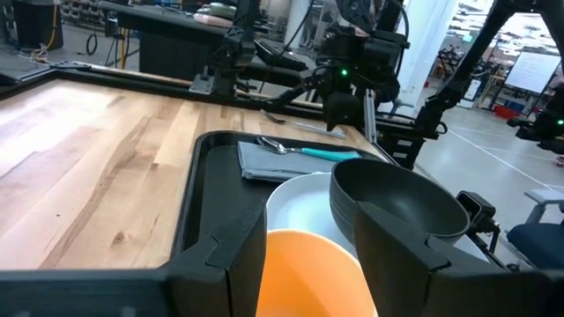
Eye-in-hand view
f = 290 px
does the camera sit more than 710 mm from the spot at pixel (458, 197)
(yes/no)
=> no
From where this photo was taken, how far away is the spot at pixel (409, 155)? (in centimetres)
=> 87.2 cm
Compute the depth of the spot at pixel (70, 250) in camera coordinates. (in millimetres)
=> 259 mm
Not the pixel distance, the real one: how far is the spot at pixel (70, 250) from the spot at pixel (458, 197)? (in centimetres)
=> 49.4 cm
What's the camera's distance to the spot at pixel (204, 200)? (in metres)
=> 0.372 m
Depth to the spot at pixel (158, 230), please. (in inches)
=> 11.9 in
